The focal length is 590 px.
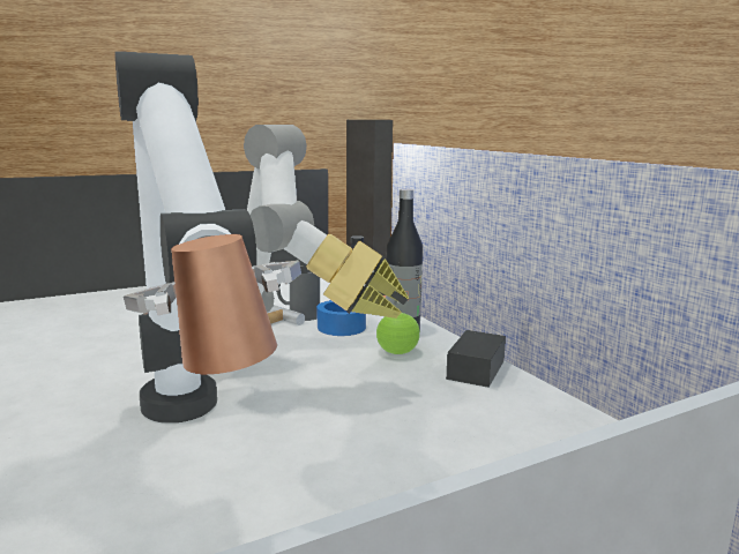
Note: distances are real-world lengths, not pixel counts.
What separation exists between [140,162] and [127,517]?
1.453ft

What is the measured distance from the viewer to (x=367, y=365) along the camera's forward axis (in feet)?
3.551

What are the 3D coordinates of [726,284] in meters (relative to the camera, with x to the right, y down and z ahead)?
(0.591, 0.012, 0.974)

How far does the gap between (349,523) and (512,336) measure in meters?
1.065

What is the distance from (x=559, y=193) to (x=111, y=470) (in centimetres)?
100.0

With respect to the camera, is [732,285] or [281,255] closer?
[732,285]

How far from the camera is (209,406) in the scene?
895 mm

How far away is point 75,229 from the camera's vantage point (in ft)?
4.771

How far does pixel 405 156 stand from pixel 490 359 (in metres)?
0.958

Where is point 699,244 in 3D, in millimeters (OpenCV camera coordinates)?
(565, -56, 1008)

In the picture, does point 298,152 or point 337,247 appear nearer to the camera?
point 337,247

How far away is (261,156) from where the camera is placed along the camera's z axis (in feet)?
3.206

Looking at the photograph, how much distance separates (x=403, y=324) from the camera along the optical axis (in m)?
1.100

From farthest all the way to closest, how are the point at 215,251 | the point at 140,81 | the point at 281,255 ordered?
1. the point at 281,255
2. the point at 140,81
3. the point at 215,251

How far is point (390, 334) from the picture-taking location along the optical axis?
43.15 inches

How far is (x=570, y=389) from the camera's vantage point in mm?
1305

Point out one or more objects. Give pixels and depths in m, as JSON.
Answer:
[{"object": "box", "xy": [476, 358], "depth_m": 0.994}, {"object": "mug", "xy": [304, 294], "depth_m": 1.298}, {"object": "bottle", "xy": [407, 256], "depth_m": 1.186}, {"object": "cup", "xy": [219, 306], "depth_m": 0.437}]

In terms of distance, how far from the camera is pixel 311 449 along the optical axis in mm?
804
